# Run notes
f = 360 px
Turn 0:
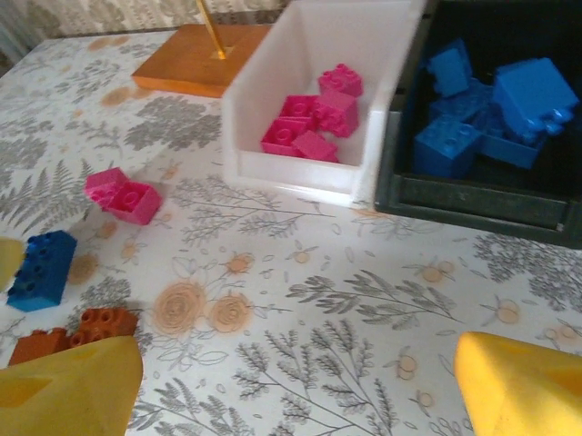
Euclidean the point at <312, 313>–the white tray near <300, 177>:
10 centimeters
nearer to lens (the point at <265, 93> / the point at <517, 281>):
the point at <517, 281>
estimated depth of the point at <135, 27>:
56 centimeters
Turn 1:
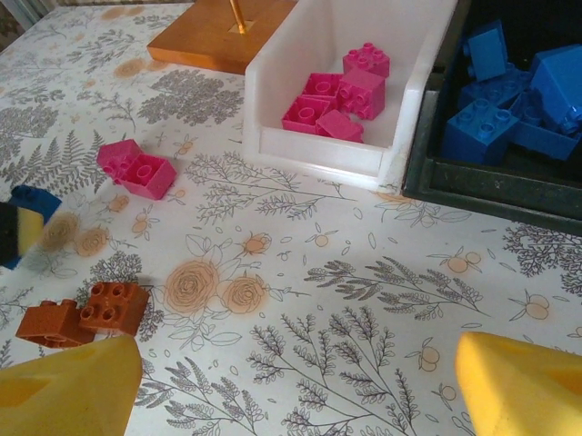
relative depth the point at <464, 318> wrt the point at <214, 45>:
-19 centimeters
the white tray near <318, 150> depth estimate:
25 centimeters
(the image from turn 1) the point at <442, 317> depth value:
21 centimeters
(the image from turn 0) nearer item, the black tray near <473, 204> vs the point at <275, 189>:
the black tray near <473, 204>
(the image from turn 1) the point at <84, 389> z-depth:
7 centimeters
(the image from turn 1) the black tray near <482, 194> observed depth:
21 centimeters
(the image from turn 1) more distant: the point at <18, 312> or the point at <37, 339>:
the point at <18, 312>
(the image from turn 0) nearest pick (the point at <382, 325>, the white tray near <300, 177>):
the point at <382, 325>
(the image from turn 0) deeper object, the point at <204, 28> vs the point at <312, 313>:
the point at <204, 28>
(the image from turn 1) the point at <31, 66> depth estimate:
50 centimeters
